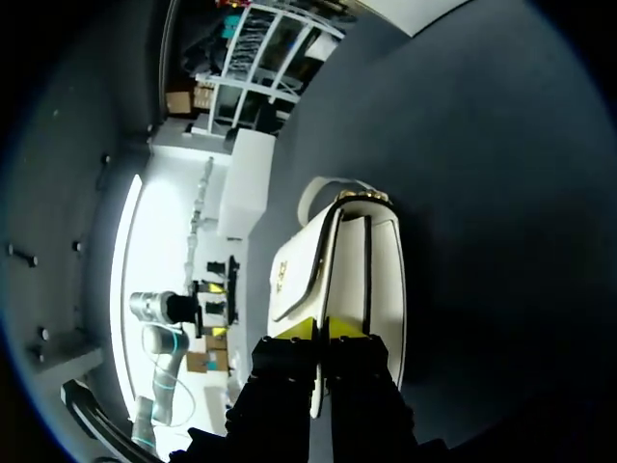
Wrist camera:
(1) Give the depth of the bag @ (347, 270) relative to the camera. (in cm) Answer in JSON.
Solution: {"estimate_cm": 13.0}
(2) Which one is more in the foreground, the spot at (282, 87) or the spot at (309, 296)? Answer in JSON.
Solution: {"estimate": "spot at (309, 296)"}
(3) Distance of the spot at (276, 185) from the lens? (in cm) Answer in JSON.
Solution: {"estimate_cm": 54.6}
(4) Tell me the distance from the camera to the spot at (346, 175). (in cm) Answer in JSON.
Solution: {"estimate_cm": 24.1}
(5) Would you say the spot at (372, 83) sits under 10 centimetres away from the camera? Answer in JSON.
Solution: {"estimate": false}
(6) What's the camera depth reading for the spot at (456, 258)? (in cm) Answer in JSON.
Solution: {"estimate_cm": 10.9}
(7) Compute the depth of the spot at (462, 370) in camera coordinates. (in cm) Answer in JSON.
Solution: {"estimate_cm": 8.4}
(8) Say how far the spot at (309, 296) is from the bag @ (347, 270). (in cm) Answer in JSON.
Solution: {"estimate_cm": 3.0}
